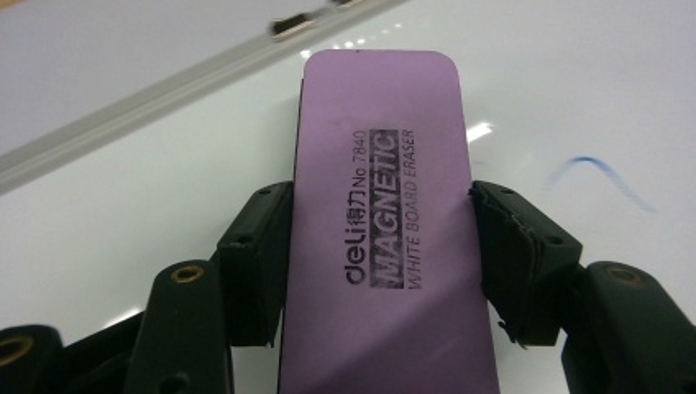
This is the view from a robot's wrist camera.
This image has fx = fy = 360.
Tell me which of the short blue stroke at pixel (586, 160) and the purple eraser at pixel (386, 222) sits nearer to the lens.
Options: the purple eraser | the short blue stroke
the purple eraser
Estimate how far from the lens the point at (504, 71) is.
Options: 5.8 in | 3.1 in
5.8 in
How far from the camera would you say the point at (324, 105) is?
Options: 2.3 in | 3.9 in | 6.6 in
3.9 in
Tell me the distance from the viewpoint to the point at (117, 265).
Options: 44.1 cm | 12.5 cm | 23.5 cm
12.5 cm
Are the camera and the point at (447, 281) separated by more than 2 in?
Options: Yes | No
Yes
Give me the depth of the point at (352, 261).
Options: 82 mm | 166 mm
82 mm
